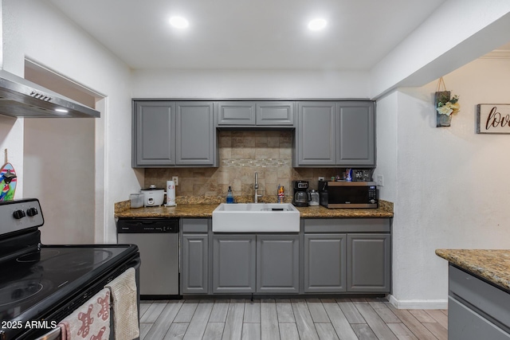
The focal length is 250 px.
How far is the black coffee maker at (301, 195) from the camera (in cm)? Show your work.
Edges: (300, 180), (300, 207)
True span ~ 31.5 cm
Span in the image = 207 - 180 = 27 px
Distance = focal length * true span / span in the image = 250 * 31.5 / 27 = 291.7 cm
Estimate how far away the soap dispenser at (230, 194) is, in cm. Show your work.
Edges: (229, 185), (229, 203)
True span ~ 21.6 cm
Span in the image = 203 - 185 = 18 px
Distance = focal length * true span / span in the image = 250 * 21.6 / 18 = 300.0 cm
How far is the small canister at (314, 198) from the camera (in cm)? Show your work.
Edges: (313, 189), (313, 206)
True span ~ 20.6 cm
Span in the image = 206 - 189 = 17 px
Distance = focal length * true span / span in the image = 250 * 20.6 / 17 = 302.9 cm
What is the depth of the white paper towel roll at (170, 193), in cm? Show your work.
Edges: (170, 180), (170, 206)
True span ~ 31.1 cm
Span in the image = 206 - 180 = 26 px
Distance = focal length * true span / span in the image = 250 * 31.1 / 26 = 299.0 cm
